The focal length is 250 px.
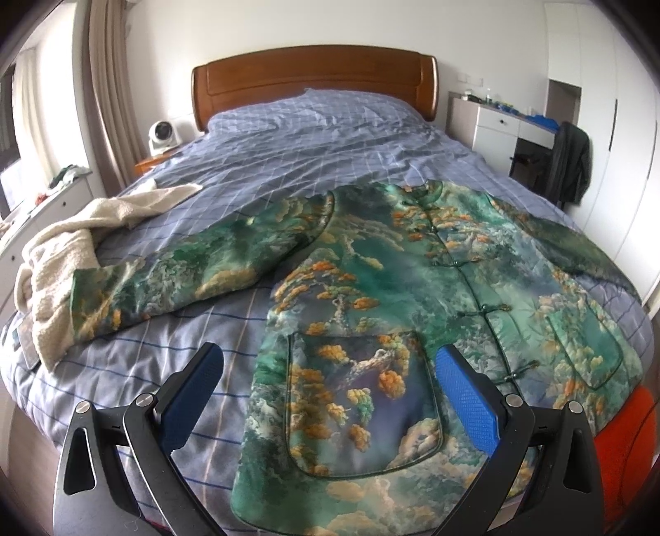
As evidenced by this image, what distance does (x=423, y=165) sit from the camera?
74.9 cm

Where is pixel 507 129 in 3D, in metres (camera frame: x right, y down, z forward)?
(1.252, -1.010, 1.263)

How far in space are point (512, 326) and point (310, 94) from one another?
1.65 metres

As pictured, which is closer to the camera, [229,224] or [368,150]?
[229,224]

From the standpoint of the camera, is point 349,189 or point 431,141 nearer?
point 349,189

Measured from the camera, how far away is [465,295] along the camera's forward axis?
1.046 feet

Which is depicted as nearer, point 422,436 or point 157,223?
point 422,436

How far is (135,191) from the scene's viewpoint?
0.65 metres

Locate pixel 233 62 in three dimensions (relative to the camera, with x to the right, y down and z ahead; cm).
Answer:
(-67.3, -147.7, 124.1)

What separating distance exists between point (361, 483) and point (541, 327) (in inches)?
12.37

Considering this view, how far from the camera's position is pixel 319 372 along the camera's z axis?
19.7 cm

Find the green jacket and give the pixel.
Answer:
[392,289]

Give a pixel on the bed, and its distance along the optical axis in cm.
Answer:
(289, 173), 64.4 cm

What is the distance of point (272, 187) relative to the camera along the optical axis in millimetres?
574

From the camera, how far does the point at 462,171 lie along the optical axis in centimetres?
74.6

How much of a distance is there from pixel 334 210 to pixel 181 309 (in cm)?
30.1

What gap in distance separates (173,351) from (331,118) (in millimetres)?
1387

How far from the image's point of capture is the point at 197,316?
0.28 m

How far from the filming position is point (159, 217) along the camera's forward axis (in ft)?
1.57
